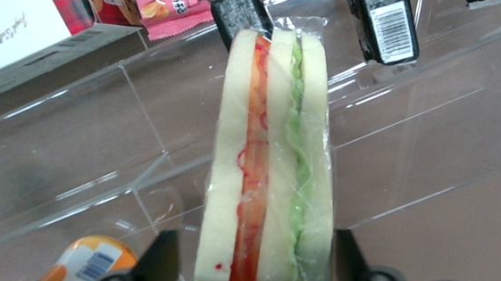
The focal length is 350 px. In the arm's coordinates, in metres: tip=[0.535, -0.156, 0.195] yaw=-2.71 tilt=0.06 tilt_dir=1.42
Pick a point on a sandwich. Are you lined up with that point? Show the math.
Sandwich: at (268, 192)
Spot straight below the gripper: (259, 238)
Offset right in the picture ≈ 0.006 m
Offset up in the picture ≈ 0.029 m
Picture right, in the arm's axes = (cos(yaw), sin(yaw)) = (cos(-2.71), sin(-2.71)) = (-0.908, -0.418)
Picture up, in the arm's axes = (-sin(yaw), cos(yaw)) = (0.418, -0.908)
Move = offset right × picture right + offset up × picture up = 0.006 × (-0.908, -0.418) + 0.029 × (0.418, -0.908) = (0.007, -0.029) m
Goal = tip + move = (0.535, -0.156) + (0.007, -0.029) = (0.542, -0.185) m
Distance to move = √(0.007² + (-0.029)²) = 0.030 m
Lined up (within 0.02 m)? 0.030 ≥ 0.02, so no
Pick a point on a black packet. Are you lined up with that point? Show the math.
Black packet: at (244, 11)
Spot straight below the gripper: (259, 238)
Offset right in the picture ≈ -0.011 m
Offset up in the picture ≈ 0.107 m
Picture right, in the arm's axes = (cos(yaw), sin(yaw)) = (cos(-2.71), sin(-2.71)) = (-0.908, -0.418)
Picture up, in the arm's axes = (-sin(yaw), cos(yaw)) = (0.418, -0.908)
Move = offset right × picture right + offset up × picture up = -0.011 × (-0.908, -0.418) + 0.107 × (0.418, -0.908) = (0.055, -0.093) m
Goal = tip + move = (0.535, -0.156) + (0.055, -0.093) = (0.590, -0.249) m
Distance to move = √(0.055² + (-0.093)²) = 0.108 m
Lined up (within 0.02 m)? 0.108 ≥ 0.02, so no
